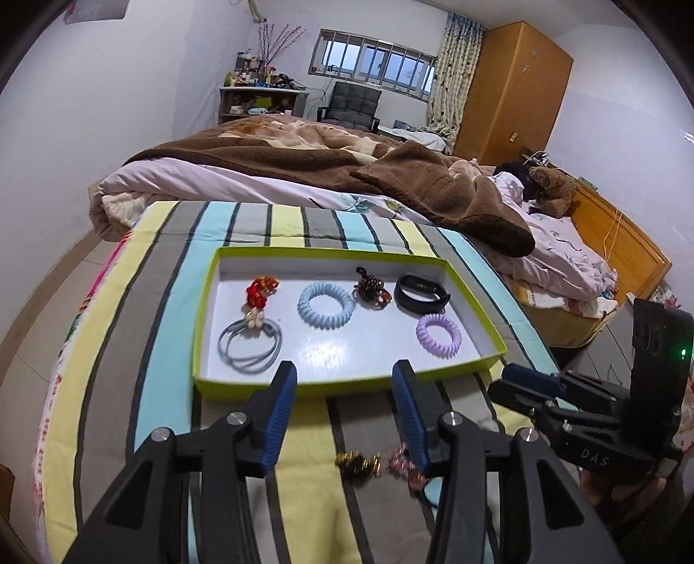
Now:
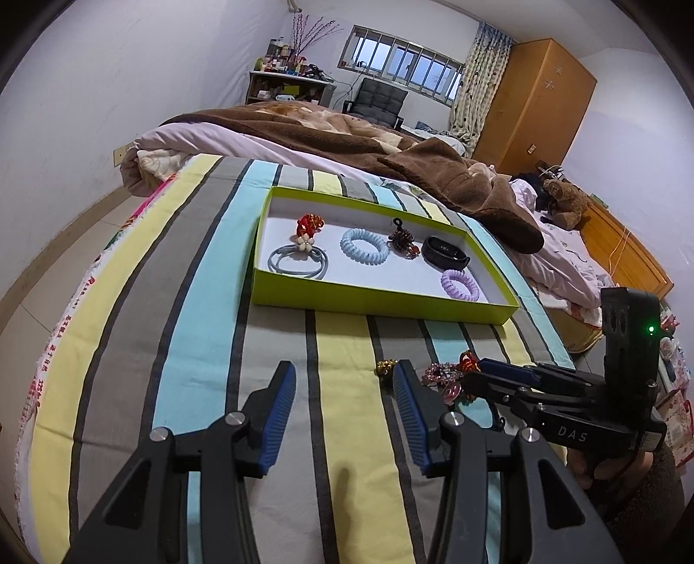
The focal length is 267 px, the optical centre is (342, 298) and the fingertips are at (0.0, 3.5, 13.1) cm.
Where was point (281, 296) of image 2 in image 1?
[231, 394]
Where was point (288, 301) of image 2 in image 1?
[238, 399]
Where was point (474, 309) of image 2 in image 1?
[452, 370]
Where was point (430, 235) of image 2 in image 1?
[404, 273]
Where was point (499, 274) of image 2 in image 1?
[483, 310]
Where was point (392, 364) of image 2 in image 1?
[353, 454]
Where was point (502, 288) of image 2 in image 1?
[487, 328]
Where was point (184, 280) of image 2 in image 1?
[138, 376]
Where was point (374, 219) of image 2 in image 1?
[338, 265]
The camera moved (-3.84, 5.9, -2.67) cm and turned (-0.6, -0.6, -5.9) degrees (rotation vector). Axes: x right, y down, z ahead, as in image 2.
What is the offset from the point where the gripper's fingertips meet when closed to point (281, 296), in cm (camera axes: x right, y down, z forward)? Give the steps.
Same point in image 1: (231, 394)
Lens distortion: too large to triangulate
Depth ≈ 19.2 cm
Right of the camera = (x − centre x) × depth / focal length = (281 − 342) × 19.2 / 267 = -4.4 cm
Down from the camera = (y − centre y) × depth / focal length = (296 − 298) × 19.2 / 267 = -0.1 cm
From the fingertips = (right, down, depth) − fingertips = (-4.4, -0.1, 19.2) − (0.0, 3.5, 13.1) = (-4.4, -3.6, 6.1) cm
Between the fingers? no
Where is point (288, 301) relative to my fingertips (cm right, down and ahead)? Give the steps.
Same point in image 1: (238, 399)
Lens distortion: too large to triangulate
Depth ≈ 19.8 cm
Right of the camera = (x − centre x) × depth / focal length = (288 − 342) × 19.8 / 267 = -4.0 cm
Down from the camera = (y − centre y) × depth / focal length = (301 − 298) × 19.8 / 267 = 0.2 cm
From the fingertips = (right, down, depth) − fingertips = (-4.0, 0.2, 19.8) − (0.0, 3.5, 13.1) = (-4.0, -3.3, 6.7) cm
Between the fingers? no
